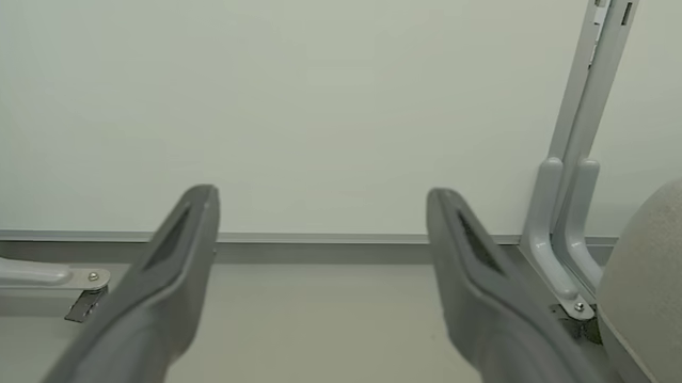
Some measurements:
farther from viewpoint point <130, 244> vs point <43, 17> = point <130, 244>
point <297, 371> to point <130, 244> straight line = 38.2 cm
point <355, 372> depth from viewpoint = 76.3 cm
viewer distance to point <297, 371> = 75.3 cm
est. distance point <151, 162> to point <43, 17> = 26.0 cm
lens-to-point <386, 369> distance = 77.2 cm
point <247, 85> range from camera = 78.4 cm
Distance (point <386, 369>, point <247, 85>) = 46.8 cm
